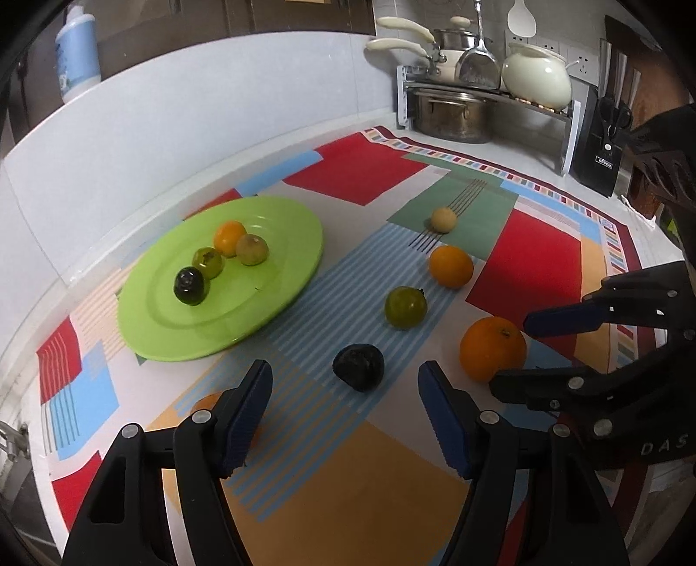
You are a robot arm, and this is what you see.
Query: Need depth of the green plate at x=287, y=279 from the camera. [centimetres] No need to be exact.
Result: 20
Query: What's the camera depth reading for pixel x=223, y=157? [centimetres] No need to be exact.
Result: 31
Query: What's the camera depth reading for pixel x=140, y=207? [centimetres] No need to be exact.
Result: 25
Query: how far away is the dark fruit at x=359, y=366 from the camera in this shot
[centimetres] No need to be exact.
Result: 14
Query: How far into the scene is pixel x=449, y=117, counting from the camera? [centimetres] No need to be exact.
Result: 43
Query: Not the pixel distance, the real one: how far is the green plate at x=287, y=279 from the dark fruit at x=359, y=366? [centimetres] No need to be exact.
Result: 9
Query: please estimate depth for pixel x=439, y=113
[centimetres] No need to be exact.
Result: 44
